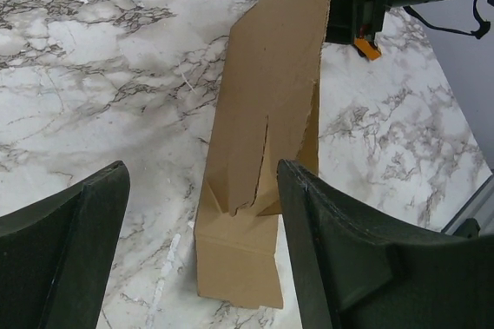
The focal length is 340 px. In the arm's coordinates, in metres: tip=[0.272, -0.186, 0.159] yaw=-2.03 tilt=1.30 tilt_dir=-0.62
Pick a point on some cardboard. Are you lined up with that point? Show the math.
Cardboard: pixel (266, 109)
Spot straight below the gripper: (113, 209)
Gap right in the image ~ 0.068 m
Gap up in the image ~ 0.057 m
Image right, in the arm's axes = (cos(yaw), sin(yaw)) = (cos(-2.03), sin(-2.03)) = (-0.443, -0.896)
Image up, in the arm's axes = (-sin(yaw), cos(yaw)) = (0.896, -0.443)
Move = gap right * image right + gap up * image up = 0.068 * (-0.443, -0.896) + 0.057 * (0.896, -0.443) = (0.021, -0.086) m
Goal = tip + move = (0.272, -0.186) + (0.021, -0.086) = (0.293, -0.272) m
Length of the move = sqrt(0.021**2 + (-0.086)**2) = 0.089 m
Lined up (within 0.02 m)? 0.089 >= 0.02, so no
